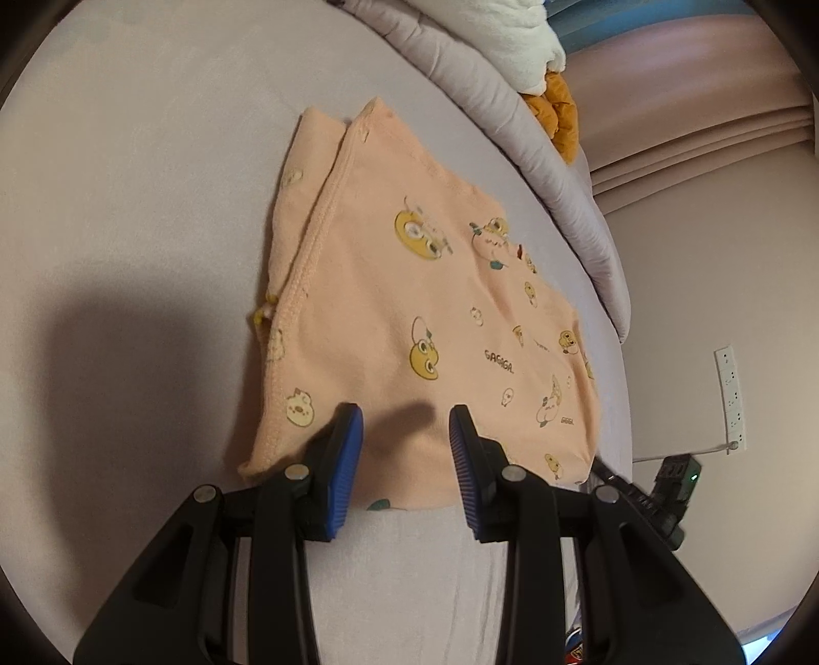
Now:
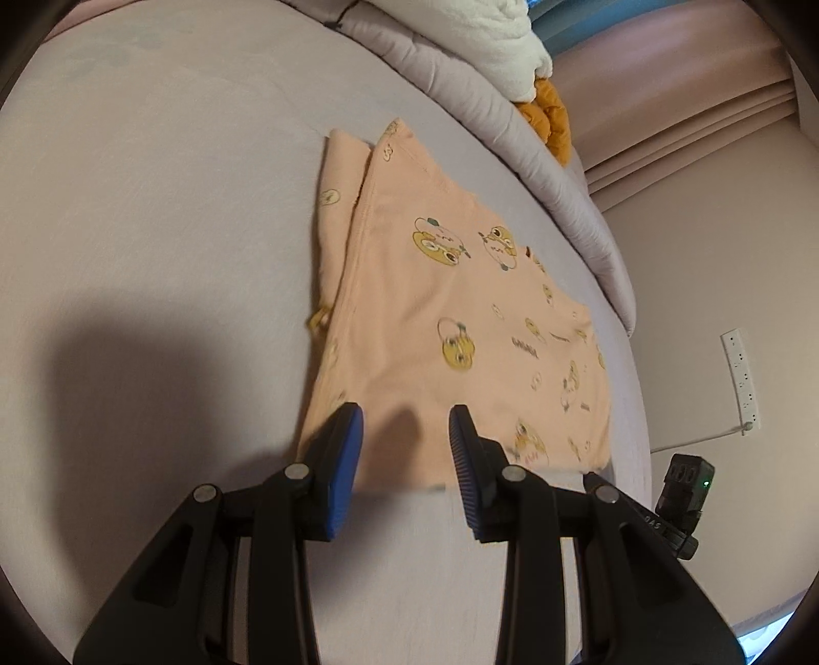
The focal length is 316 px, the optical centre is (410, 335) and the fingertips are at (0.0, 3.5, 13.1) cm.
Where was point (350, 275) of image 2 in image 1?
[301, 265]
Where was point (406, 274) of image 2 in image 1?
[378, 265]
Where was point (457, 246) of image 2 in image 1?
[440, 238]
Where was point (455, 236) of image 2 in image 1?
[439, 227]
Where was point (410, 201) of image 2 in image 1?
[390, 185]
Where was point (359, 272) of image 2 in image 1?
[313, 261]
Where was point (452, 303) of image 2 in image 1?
[428, 300]
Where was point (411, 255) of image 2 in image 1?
[386, 244]
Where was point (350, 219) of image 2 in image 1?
[313, 202]
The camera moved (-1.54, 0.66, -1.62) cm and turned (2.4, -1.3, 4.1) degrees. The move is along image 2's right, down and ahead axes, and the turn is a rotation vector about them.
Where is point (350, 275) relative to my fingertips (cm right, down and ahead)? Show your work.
Match in image 1: (301, 265)
Lens distortion: too large to triangulate
Depth by eye ≈ 13.0 cm
Right of the camera = (x - centre x) * depth / focal length = (350 - 410) * 13.0 / 316 = -2.5 cm
Down from the camera = (y - centre y) * depth / focal length = (275 - 335) * 13.0 / 316 = -2.5 cm
Offset = (right, down, depth) - fingertips = (-2.5, -2.5, 13.0) - (0.0, 3.5, 13.1) = (-2.5, -6.0, -0.1) cm
Is that point where the fingertips would close? no
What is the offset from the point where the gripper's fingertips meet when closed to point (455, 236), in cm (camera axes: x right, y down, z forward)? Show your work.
Match in image 1: (439, 227)
Lens distortion: too large to triangulate
Depth by eye ≈ 20.8 cm
Right of the camera ≈ 3.1 cm
Down from the camera ≈ -6.8 cm
Offset = (right, down, depth) - fingertips = (3.1, -6.8, 20.8) - (0.0, 3.5, 13.1) = (3.1, -10.3, 7.7) cm
Is that point where the fingertips would close? no
